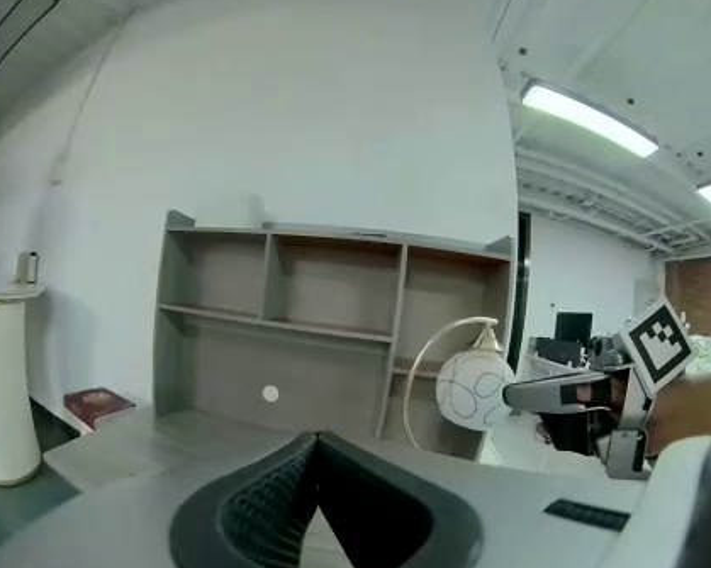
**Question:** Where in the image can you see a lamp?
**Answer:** (x=470, y=382)

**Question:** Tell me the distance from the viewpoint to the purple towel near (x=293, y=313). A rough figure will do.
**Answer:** The camera can't see the purple towel from here.

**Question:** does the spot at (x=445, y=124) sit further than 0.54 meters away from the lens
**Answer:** Yes.

